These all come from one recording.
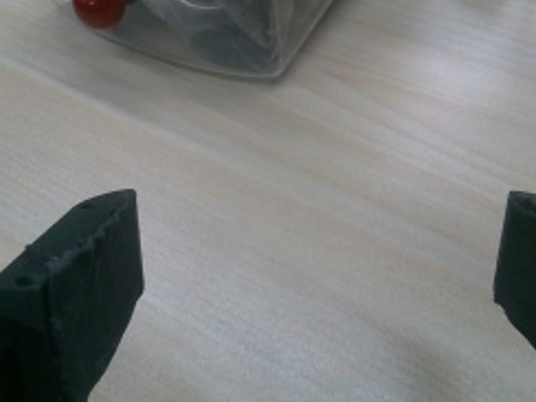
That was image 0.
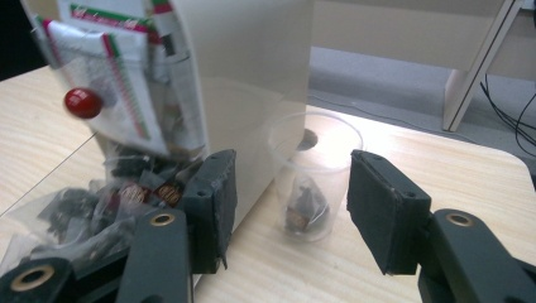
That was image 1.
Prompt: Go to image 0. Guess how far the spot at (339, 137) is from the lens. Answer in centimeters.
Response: 16.9

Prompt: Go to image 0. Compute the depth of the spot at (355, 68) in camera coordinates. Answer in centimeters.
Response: 19.0

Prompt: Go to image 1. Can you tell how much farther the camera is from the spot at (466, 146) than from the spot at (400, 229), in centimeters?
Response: 26.3

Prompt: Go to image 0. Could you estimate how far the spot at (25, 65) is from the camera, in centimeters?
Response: 19.4

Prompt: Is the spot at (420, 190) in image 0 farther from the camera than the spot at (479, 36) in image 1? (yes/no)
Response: No.

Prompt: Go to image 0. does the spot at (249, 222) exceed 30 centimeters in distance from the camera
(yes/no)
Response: No.

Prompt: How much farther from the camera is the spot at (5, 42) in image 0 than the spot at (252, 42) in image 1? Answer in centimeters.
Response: 4.3

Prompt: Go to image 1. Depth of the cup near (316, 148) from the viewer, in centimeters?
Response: 23.0

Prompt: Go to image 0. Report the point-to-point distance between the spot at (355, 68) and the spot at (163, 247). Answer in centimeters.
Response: 10.5

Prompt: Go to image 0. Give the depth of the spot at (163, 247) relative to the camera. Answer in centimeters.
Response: 14.4

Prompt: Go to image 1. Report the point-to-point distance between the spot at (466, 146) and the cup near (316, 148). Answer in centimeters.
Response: 22.7

